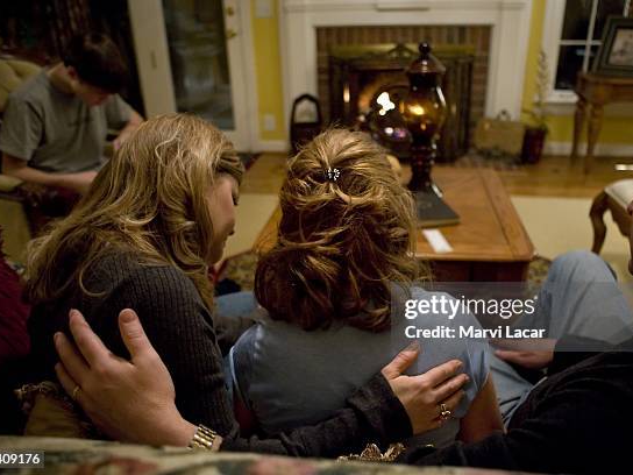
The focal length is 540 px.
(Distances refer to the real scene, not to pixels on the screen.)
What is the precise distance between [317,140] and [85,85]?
4.57 ft

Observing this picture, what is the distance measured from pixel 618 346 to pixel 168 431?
2.19 ft

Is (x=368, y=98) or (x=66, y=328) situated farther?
(x=368, y=98)

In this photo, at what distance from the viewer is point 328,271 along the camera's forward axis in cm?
81

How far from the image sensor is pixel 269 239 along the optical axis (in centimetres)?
143

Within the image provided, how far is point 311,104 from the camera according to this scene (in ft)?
13.0

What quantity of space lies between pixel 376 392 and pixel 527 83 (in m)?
3.50

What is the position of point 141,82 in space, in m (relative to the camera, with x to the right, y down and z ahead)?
(-1.30, -1.15, 4.05)

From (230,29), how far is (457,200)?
2.60m

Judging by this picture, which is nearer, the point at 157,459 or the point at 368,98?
the point at 157,459

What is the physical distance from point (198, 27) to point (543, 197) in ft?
8.91

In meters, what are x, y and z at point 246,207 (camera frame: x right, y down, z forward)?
(-0.40, -0.17, 3.10)

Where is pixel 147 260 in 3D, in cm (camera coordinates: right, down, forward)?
(-26, 3, 83)

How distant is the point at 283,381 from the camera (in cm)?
81

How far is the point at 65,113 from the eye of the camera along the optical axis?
2.11 meters

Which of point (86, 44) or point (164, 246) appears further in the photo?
point (86, 44)

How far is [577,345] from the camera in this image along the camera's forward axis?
105 cm

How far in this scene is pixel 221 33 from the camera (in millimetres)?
4022

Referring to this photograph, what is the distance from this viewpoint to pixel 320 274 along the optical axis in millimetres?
814

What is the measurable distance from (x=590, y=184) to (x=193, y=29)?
2.97m

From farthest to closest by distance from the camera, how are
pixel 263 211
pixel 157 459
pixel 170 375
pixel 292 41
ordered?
pixel 292 41, pixel 263 211, pixel 170 375, pixel 157 459

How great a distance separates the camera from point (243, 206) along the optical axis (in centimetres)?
311

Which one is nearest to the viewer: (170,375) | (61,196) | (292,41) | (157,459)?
(157,459)
